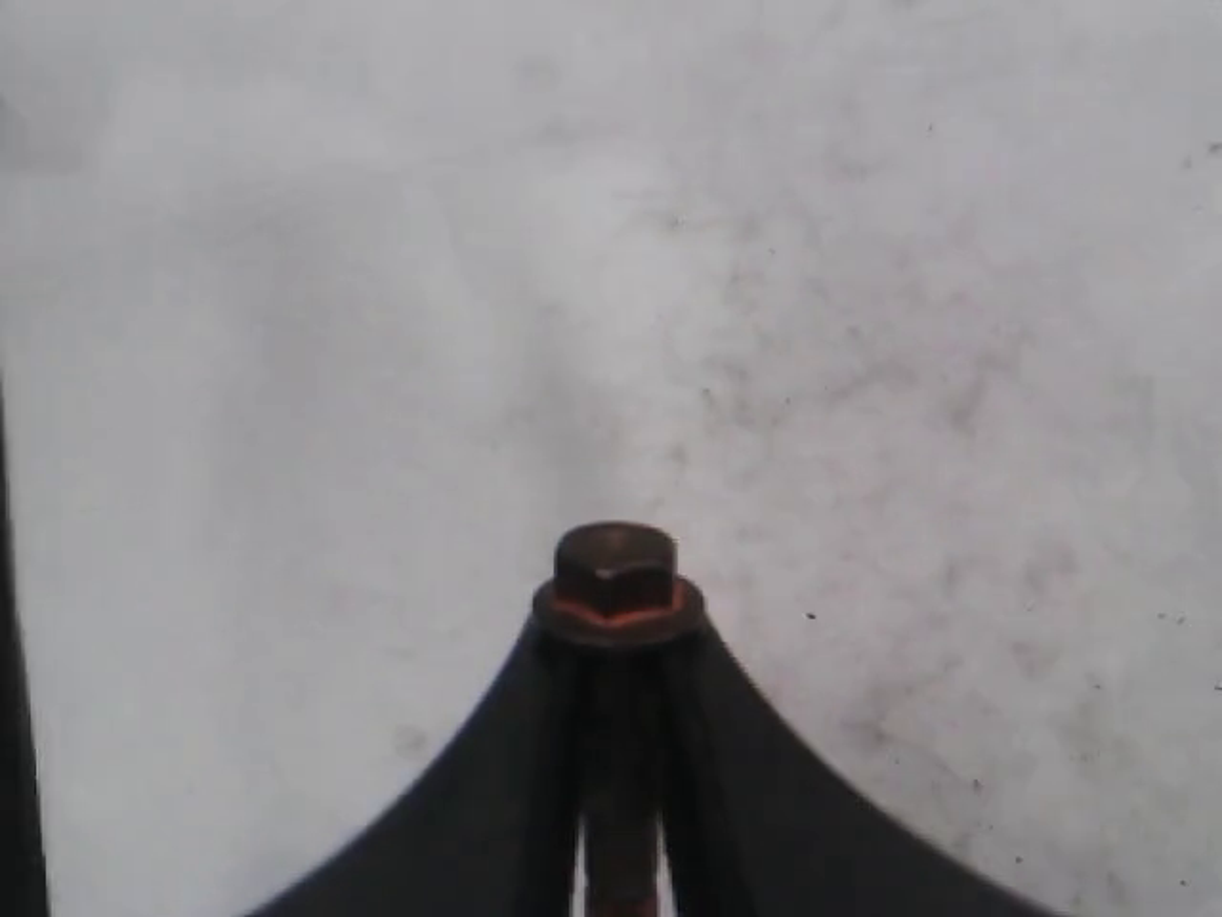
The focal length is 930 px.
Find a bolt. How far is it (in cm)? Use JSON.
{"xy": [613, 564], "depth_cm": 10.3}
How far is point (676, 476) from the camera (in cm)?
29.1
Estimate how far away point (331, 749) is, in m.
0.287
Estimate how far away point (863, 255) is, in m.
0.295
